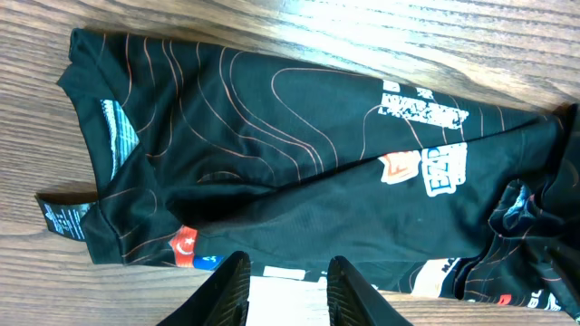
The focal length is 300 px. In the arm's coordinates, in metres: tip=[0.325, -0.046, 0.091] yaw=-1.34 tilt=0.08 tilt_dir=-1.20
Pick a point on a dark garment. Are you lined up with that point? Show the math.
Dark garment: at (286, 159)
Spot straight below the gripper: (278, 156)
Offset right in the picture ≈ 0.006 m
Offset up in the picture ≈ -0.002 m
Picture right, in the arm's axes = (cos(yaw), sin(yaw)) = (cos(-1.34), sin(-1.34)) = (0.229, -0.973)
Picture up, in the arm's axes = (-sin(yaw), cos(yaw)) = (0.973, 0.229)
Move = offset right × picture right + offset up × picture up = 0.006 × (0.229, -0.973) + (-0.002) × (0.973, 0.229) = (-0.001, -0.006) m
Goal = tip + move = (0.325, -0.046) + (-0.001, -0.006) = (0.324, -0.052) m
Distance to move = √((-0.001)² + (-0.006)²) = 0.006 m
Lined up (within 0.02 m)? 0.006 < 0.02, so yes
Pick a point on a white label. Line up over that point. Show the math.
White label: at (438, 267)
Spot straight below the gripper: (278, 156)
Offset right in the picture ≈ 0.131 m
Offset up in the picture ≈ -0.107 m
Picture right, in the arm's axes = (cos(yaw), sin(yaw)) = (cos(-1.34), sin(-1.34)) = (0.229, -0.973)
Picture up, in the arm's axes = (-sin(yaw), cos(yaw)) = (0.973, 0.229)
Move = offset right × picture right + offset up × picture up = 0.131 × (0.229, -0.973) + (-0.107) × (0.973, 0.229) = (-0.074, -0.152) m
Goal = tip + move = (0.325, -0.046) + (-0.074, -0.152) = (0.251, -0.198) m
Distance to move = √((-0.074)² + (-0.152)²) = 0.169 m
Lined up already (within 0.02 m)? 0.169 ≥ 0.02, so no
